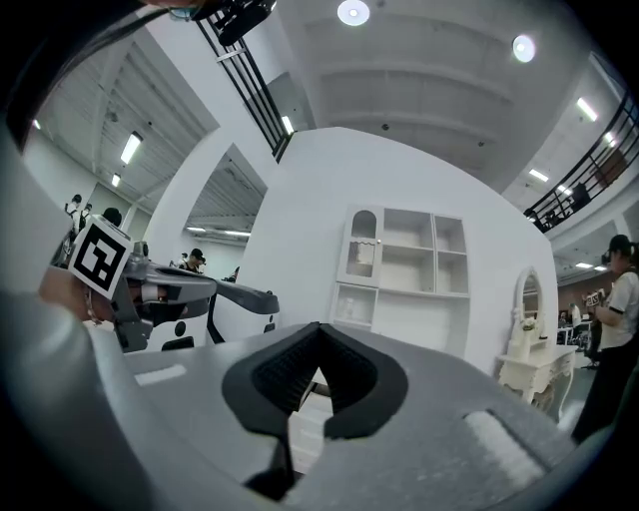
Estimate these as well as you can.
How far away from the viewer does pixel (205, 215) sit in metres?
=> ~3.77 metres.
Where in the image can you see the desk?
=> (399, 275)
